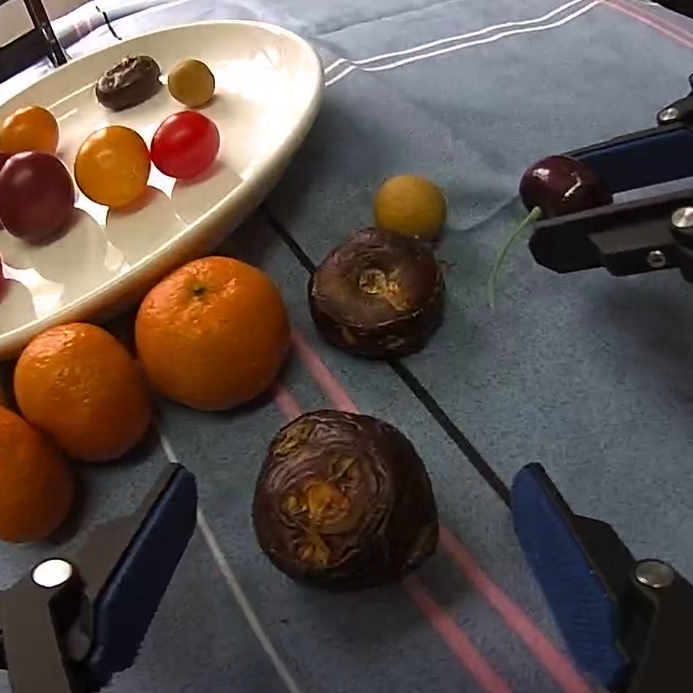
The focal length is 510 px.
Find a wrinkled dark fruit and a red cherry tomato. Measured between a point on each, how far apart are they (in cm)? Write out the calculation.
Wrinkled dark fruit: at (343, 493), depth: about 10.2 cm
Red cherry tomato: at (187, 142), depth: about 19.3 cm
Offset in the image plane: about 13.2 cm
Depth offset = 19.3 - 10.2 = 9.1 cm
Distance = sqrt(offset in the image plane^2 + depth offset^2) = sqrt(13.2^2 + 9.1^2) = 16.0 cm
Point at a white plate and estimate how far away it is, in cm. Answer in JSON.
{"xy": [109, 258], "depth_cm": 18.8}
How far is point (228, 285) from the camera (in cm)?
13.4
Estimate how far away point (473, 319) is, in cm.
15.8
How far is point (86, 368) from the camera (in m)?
0.123
